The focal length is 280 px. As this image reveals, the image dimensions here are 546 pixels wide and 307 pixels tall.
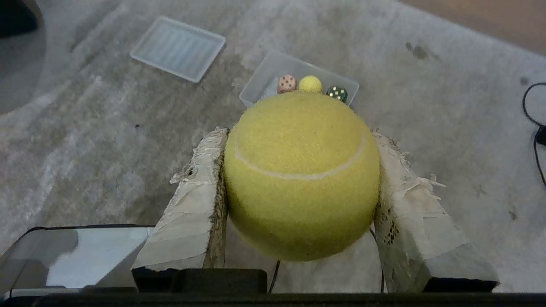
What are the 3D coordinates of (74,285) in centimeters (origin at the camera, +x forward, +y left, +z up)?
(41.6, 30.1, -19.9)

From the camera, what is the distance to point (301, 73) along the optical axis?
2.424 feet

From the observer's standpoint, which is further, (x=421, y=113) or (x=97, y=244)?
(x=421, y=113)

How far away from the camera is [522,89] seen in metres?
0.741

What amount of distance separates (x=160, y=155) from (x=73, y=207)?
26.1cm

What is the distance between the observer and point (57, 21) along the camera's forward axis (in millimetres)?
965

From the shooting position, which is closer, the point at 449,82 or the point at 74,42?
the point at 449,82

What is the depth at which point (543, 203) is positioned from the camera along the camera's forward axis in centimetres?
64.3

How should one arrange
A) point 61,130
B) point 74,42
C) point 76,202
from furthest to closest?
point 74,42, point 61,130, point 76,202

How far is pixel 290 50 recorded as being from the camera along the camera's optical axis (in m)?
0.831

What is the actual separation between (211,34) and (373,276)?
0.823 metres

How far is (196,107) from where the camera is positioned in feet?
2.594

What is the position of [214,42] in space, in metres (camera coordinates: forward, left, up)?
(0.864, 0.183, 0.355)

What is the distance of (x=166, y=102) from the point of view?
806 millimetres

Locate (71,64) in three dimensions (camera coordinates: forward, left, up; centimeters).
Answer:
(88.9, 65.6, 29.8)

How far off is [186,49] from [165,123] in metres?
0.262

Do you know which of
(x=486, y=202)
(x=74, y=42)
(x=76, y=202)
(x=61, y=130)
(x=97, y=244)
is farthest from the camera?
(x=74, y=42)

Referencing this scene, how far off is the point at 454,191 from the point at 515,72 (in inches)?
16.23

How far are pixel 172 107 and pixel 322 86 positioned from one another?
433mm

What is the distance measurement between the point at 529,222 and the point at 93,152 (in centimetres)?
112.3

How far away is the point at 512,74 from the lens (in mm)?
755

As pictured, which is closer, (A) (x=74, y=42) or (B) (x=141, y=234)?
(B) (x=141, y=234)

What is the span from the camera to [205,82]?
81.7 centimetres
